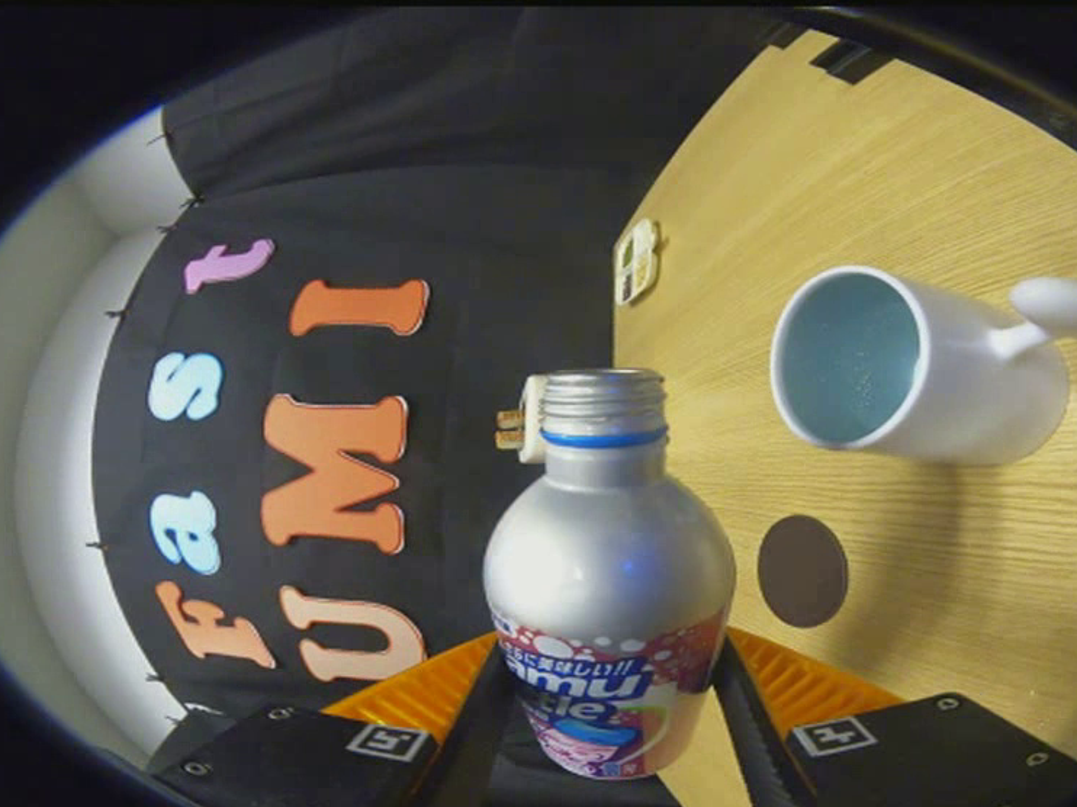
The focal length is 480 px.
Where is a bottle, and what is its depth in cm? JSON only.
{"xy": [605, 582], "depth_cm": 9.5}
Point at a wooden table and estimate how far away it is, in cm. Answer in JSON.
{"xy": [961, 539], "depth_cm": 13.6}
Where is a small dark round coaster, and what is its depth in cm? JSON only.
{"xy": [801, 571], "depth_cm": 23.2}
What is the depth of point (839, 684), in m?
0.093
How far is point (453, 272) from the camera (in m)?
0.670
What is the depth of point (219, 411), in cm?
61.8
